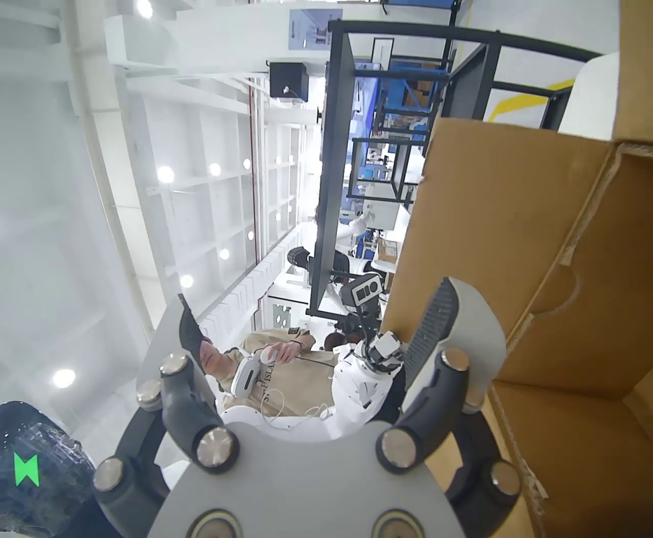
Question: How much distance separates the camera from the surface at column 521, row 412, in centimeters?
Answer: 21.8

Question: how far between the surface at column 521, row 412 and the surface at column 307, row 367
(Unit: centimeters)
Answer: 69.9

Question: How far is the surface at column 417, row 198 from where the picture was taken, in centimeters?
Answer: 23.3

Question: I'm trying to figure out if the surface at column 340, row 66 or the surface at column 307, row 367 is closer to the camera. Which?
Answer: surface at column 340, row 66

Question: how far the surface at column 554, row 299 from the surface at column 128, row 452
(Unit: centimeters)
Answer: 28.6

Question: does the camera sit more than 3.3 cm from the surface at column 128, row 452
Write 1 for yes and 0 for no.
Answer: 1

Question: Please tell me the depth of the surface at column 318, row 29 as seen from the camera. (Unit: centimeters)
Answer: 263.0

